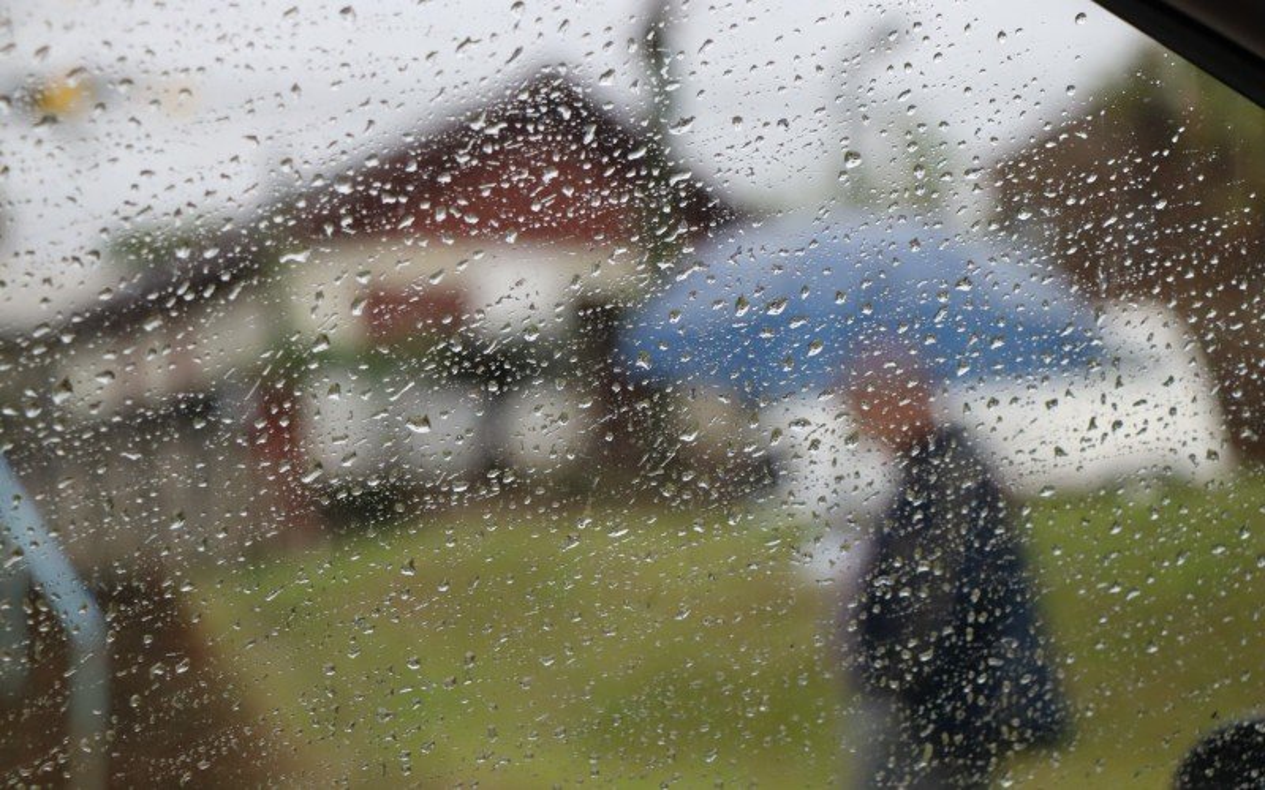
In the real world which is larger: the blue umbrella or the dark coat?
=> blue umbrella
